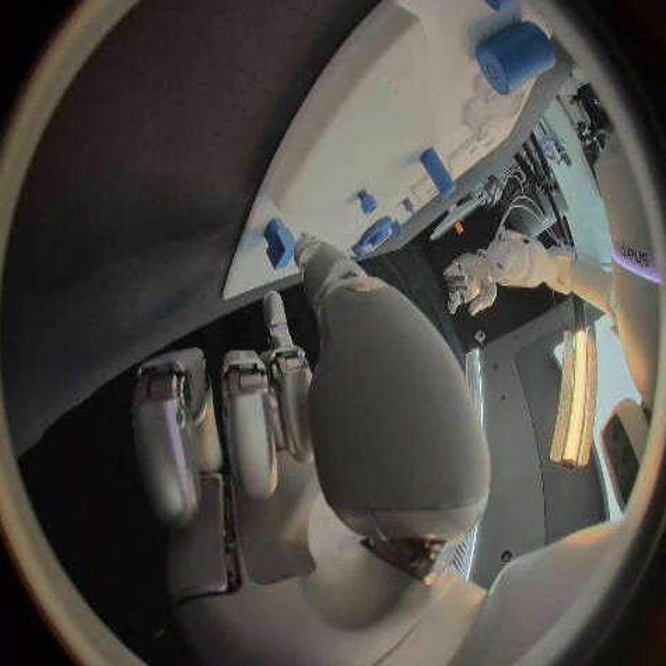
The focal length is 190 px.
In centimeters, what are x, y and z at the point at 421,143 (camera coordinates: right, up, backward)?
(7.0, 11.8, -10.8)

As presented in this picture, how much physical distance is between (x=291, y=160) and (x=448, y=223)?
1.773 metres

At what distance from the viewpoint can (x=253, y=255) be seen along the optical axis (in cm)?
14.2

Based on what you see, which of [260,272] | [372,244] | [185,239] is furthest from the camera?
[372,244]

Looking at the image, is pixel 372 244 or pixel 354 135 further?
pixel 372 244

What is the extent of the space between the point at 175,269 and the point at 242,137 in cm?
8.4

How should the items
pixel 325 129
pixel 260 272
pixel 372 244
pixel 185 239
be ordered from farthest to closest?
1. pixel 372 244
2. pixel 260 272
3. pixel 185 239
4. pixel 325 129

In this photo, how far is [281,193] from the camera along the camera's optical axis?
90 millimetres

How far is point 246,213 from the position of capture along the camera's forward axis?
0.106 m

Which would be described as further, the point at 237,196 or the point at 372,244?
the point at 372,244

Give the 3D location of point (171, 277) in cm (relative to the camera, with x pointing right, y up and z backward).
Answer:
(-11.4, 3.2, -10.1)

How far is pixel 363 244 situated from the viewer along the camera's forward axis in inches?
11.52

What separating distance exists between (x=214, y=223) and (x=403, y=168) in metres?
0.154

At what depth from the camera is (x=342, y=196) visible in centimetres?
12.5

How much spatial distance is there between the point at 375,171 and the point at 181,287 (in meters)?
0.164

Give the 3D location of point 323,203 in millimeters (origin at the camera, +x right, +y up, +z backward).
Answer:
(-6, 72, -118)

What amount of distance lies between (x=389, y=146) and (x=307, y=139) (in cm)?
6.1

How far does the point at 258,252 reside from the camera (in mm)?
144

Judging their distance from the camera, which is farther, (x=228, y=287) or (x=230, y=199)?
(x=228, y=287)

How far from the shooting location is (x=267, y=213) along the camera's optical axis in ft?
0.365

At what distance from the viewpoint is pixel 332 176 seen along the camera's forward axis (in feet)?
0.321

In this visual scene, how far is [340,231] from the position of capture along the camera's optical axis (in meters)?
0.218

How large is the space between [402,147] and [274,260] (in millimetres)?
113
